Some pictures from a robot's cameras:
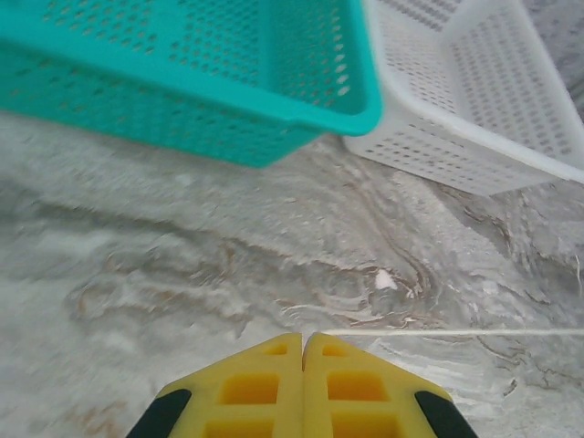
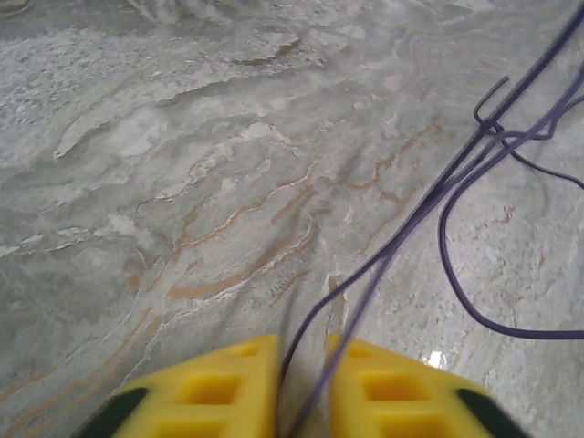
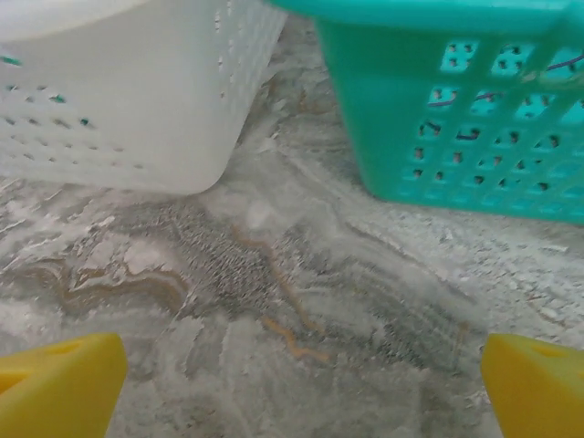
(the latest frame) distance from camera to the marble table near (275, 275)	0.146 meters.
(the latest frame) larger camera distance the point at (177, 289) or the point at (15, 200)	The point at (15, 200).
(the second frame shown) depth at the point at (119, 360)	0.092 meters.
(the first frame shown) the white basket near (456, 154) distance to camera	0.310 meters.
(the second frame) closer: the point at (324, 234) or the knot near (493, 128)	The point at (324, 234).
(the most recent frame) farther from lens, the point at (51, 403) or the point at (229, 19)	The point at (229, 19).
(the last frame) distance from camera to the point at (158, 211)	0.169 meters.
